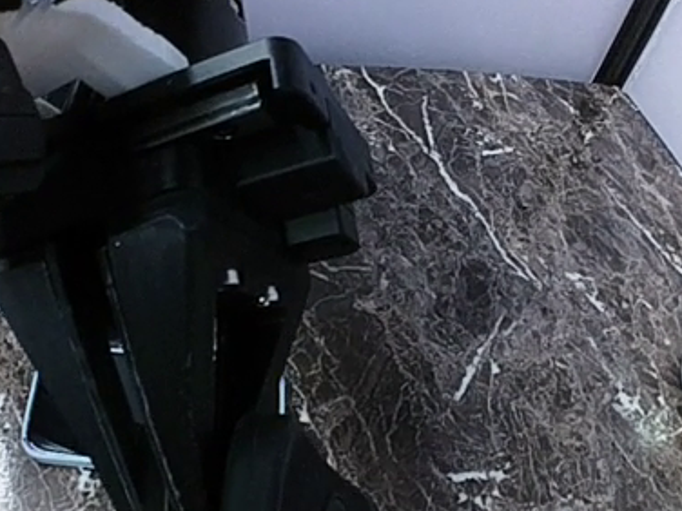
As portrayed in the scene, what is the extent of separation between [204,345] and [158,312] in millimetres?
11

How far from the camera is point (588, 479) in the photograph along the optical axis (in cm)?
37.5

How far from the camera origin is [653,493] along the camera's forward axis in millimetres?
376

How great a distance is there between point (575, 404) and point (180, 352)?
1.202 ft

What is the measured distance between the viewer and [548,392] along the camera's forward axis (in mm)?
412

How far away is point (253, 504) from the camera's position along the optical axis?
11.2cm

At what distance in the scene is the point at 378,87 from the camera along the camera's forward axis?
0.595m

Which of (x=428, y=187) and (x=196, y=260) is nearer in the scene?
(x=196, y=260)

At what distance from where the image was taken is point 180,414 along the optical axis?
11.4 centimetres

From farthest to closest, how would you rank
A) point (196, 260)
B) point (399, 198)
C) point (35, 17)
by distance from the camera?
point (399, 198) > point (196, 260) > point (35, 17)

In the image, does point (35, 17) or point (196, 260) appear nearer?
point (35, 17)

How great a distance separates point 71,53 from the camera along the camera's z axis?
101 mm

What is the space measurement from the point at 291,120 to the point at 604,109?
0.651 metres

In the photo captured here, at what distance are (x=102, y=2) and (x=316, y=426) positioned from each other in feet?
1.000

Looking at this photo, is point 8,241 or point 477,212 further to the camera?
point 477,212

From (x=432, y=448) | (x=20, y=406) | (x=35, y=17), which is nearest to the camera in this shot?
(x=35, y=17)

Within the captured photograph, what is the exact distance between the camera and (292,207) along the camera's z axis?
0.480ft

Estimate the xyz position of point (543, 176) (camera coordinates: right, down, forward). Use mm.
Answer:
(190, -75, 562)

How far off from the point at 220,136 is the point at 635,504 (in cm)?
38.5

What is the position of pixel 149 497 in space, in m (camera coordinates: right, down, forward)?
(-0.040, 0.051, 0.120)

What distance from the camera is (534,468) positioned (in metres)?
0.372

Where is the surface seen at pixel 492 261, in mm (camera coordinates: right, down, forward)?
(119, 4, 479)

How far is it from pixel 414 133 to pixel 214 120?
46.0 centimetres
